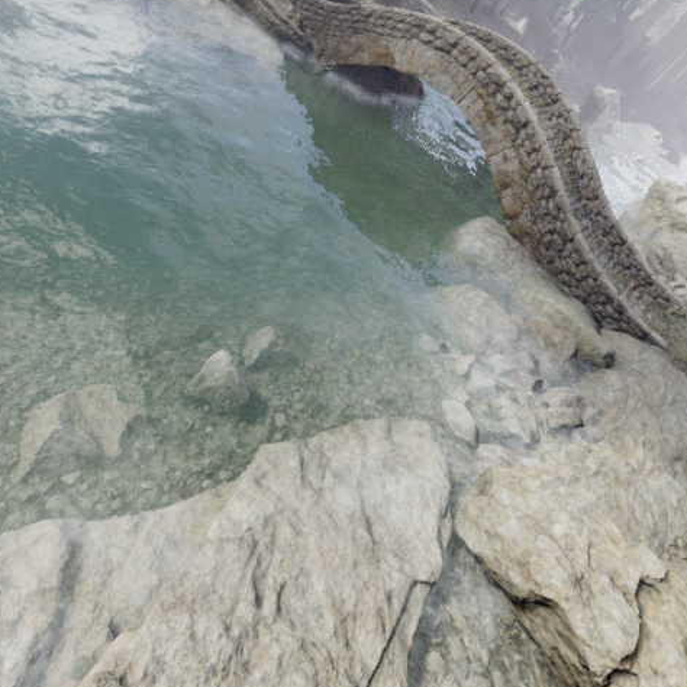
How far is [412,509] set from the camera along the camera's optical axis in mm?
7704

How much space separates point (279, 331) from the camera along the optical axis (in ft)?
30.8

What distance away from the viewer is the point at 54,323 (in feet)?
25.8

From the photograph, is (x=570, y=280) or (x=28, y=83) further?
(x=570, y=280)

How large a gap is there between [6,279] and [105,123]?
611cm

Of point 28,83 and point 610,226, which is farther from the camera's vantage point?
point 610,226

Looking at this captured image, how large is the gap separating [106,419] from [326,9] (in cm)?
1700

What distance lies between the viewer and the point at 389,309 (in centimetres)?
1209

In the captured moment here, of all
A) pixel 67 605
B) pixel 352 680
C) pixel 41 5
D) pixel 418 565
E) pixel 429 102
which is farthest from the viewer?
pixel 429 102

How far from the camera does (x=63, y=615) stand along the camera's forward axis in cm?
509

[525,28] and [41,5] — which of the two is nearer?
[41,5]

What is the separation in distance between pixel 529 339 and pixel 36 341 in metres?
11.2

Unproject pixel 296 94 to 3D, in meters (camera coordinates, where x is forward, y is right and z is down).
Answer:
(17.14, -1.85, -9.69)

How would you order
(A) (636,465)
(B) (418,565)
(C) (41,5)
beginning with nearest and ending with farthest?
(B) (418,565)
(A) (636,465)
(C) (41,5)

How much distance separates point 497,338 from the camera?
1224cm

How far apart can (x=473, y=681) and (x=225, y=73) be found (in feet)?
57.8

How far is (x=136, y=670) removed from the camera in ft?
15.6

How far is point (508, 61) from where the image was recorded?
16.8 m

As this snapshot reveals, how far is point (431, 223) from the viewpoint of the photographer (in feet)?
53.4

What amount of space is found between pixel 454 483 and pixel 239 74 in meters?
15.1

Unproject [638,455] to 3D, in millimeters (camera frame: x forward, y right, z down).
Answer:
(10625, 6270, 2338)

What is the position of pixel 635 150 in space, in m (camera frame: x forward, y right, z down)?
(51.60, 32.06, -21.55)

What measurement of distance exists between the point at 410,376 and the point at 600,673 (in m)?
5.81
